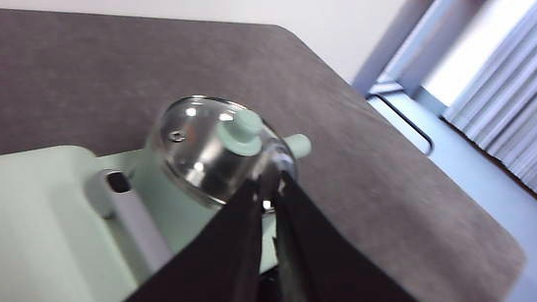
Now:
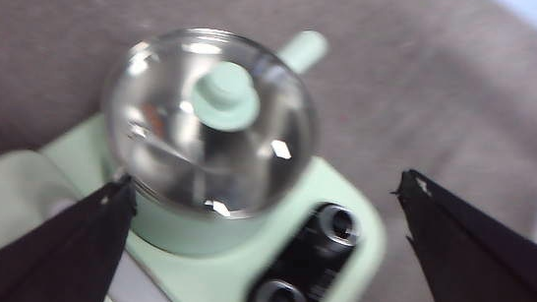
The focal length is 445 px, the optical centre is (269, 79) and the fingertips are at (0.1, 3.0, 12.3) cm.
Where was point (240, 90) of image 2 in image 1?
[254, 130]
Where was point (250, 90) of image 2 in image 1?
[260, 135]
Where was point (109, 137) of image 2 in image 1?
[155, 137]
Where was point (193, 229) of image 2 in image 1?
[195, 213]
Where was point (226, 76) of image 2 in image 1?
[248, 118]
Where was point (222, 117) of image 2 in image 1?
[237, 145]
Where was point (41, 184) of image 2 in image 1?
[86, 168]
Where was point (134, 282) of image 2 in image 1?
[147, 227]
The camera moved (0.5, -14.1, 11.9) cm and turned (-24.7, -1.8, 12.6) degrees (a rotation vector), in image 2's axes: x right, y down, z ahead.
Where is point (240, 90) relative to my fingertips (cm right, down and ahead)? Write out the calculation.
Same point in image 1: (254, 130)
Lens distortion: small
Corrected for the turn = (254, 130) rotated by (24.7, 1.8, -12.6) degrees = (258, -65)
Shift in y = -65 - 90 = -155 px
Pixels from centre = -65 - 79 = -144 px
Depth = (focal length · move down - pixels from centre · move ahead) / shift = (445 · (-14.1) - (-144) · 11.9) / (-155) = (-6274.5 - (-1713.6)) / (-155) = -4560.9 / (-155) = 29.4 cm
Right of the camera = (x - centre x) · depth / focal length = (240 - 269) · 29.4 / 445 = -1.9 cm
Down from the camera = (y - centre y) · depth / focal length = (90 - 79) · 29.4 / 445 = 0.7 cm
From the fingertips = (right, down, depth) - fingertips = (-1.9, 0.7, 29.4) - (0.1, 3.0, 12.3) = (-2.0, -2.3, 17.1) cm
Between the fingers? no
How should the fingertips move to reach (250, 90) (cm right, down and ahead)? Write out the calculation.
Same point in image 1: (260, 135)
Lens distortion: small
Corrected for the turn = (260, 135) rotated by (24.7, 1.8, -12.6) degrees = (265, -61)
Shift in y = -61 - 90 = -151 px
Pixels from centre = -61 - 79 = -140 px
Depth = (focal length · move down - pixels from centre · move ahead) / shift = (445 · (-14.1) - (-140) · 11.9) / (-151) = (-6274.5 - (-1666)) / (-151) = -4608.5 / (-151) = 30.5 cm
Right of the camera = (x - centre x) · depth / focal length = (250 - 269) · 30.5 / 445 = -1.3 cm
Down from the camera = (y - centre y) · depth / focal length = (90 - 79) · 30.5 / 445 = 0.8 cm
From the fingertips = (right, down, depth) - fingertips = (-1.3, 0.8, 30.5) - (0.1, 3.0, 12.3) = (-1.4, -2.2, 18.2) cm
Between the fingers? no
